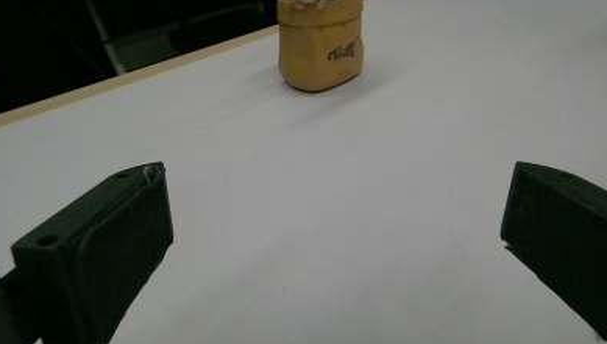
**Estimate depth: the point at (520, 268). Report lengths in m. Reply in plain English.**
The point at (520, 268) is at a depth of 0.157 meters.

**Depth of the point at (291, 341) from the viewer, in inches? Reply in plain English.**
The range from the camera to the point at (291, 341) is 5.6 inches.

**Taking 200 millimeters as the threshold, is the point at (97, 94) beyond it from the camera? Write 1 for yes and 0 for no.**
1

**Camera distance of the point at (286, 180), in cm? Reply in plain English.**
The distance from the camera to the point at (286, 180) is 22.6 centimeters.

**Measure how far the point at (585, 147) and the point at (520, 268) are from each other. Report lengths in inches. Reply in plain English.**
Straight-line distance, the point at (585, 147) to the point at (520, 268): 4.8 inches.

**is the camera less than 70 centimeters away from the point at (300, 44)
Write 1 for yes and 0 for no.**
1

